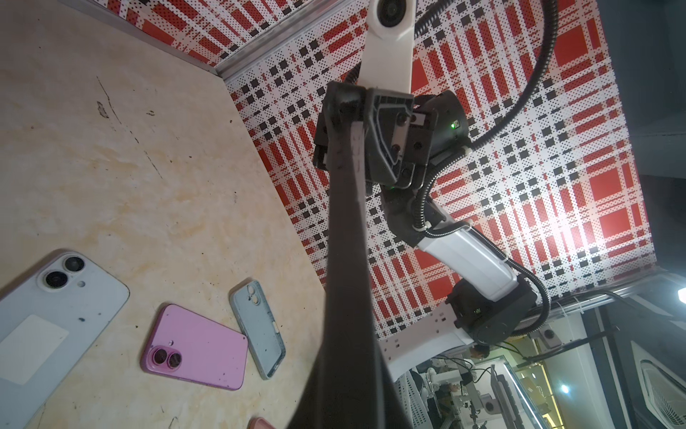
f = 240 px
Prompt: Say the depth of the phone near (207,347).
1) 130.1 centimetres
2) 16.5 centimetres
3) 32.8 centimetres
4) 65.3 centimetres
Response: 3) 32.8 centimetres

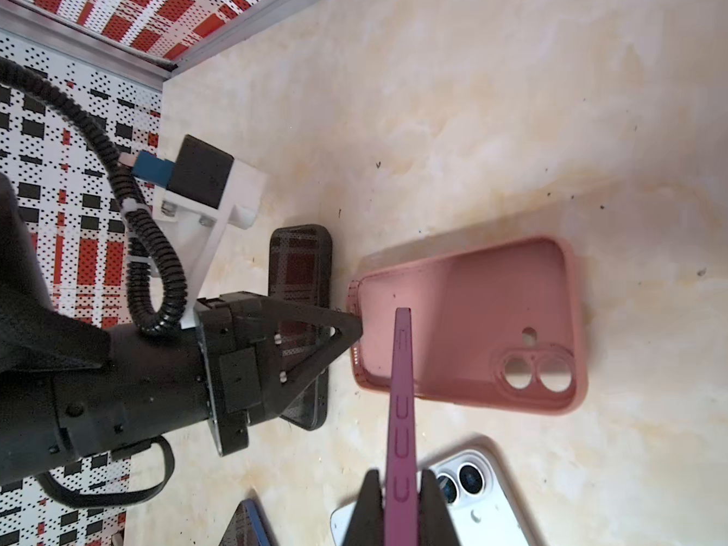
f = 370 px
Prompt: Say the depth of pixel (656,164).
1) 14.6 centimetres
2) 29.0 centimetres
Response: 1) 14.6 centimetres

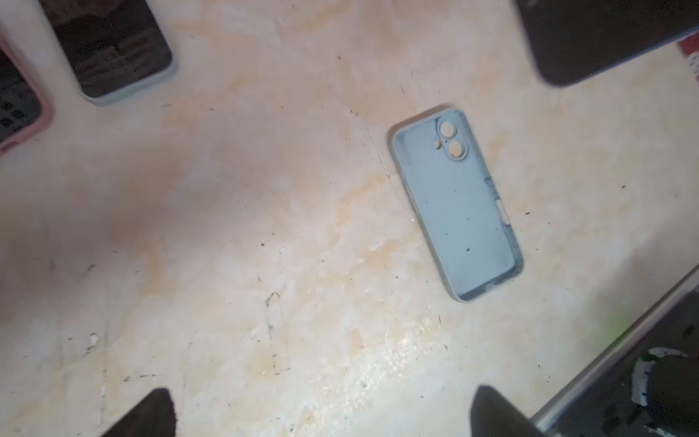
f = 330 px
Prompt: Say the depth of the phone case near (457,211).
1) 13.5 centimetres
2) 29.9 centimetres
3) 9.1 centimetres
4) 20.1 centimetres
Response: 2) 29.9 centimetres

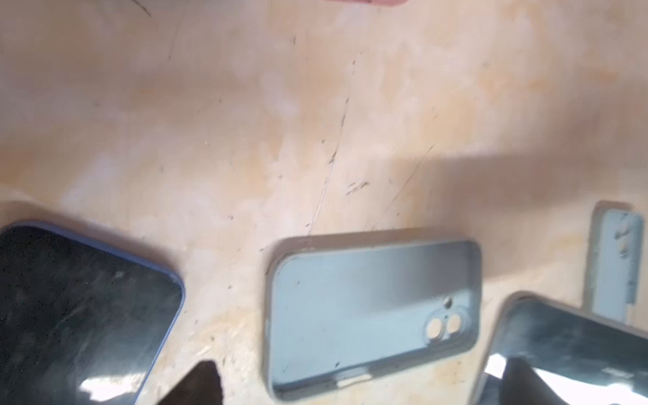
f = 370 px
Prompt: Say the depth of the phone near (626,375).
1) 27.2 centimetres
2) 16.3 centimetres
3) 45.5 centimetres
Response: 2) 16.3 centimetres

